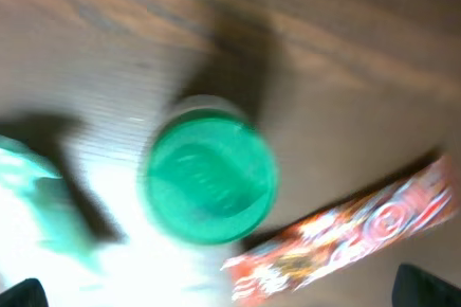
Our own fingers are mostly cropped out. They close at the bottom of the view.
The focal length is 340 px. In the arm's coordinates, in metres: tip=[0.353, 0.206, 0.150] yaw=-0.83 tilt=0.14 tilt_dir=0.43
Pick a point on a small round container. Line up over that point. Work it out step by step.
Small round container: at (208, 185)
Going straight down, the gripper lands at: (206, 211)
Error right in the picture ~ 0.002 m
Error up in the picture ~ 0.012 m
Picture right, in the arm's axes = (cos(yaw), sin(yaw)) = (cos(-0.83), sin(-0.83)) = (0.675, -0.738)
Picture up, in the arm's axes = (-sin(yaw), cos(yaw)) = (0.738, 0.675)
Move = error right * picture right + error up * picture up = 0.002 * (0.675, -0.738) + 0.012 * (0.738, 0.675) = (0.010, 0.007) m
New position = tip + move = (0.353, 0.206) + (0.010, 0.007) = (0.363, 0.213) m
Distance to move = sqrt(0.010**2 + 0.007**2) = 0.012 m
Lined up to begin with (within 0.02 m)? 0.012 < 0.02, so yes
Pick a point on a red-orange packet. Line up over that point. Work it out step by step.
Red-orange packet: at (331, 239)
Going straight down, the gripper lands at: (206, 211)
Error right in the picture ~ 0.097 m
Error up in the picture ~ -0.059 m
Picture right, in the arm's axes = (cos(yaw), sin(yaw)) = (cos(-0.83), sin(-0.83)) = (0.675, -0.738)
Picture up, in the arm's axes = (-sin(yaw), cos(yaw)) = (0.738, 0.675)
Move = error right * picture right + error up * picture up = 0.097 * (0.675, -0.738) + (-0.059) * (0.738, 0.675) = (0.022, -0.111) m
New position = tip + move = (0.353, 0.206) + (0.022, -0.111) = (0.375, 0.095) m
Distance to move = sqrt(0.022**2 + (-0.111)**2) = 0.113 m
Lined up to begin with (within 0.02 m)? 0.113 >= 0.02, so no
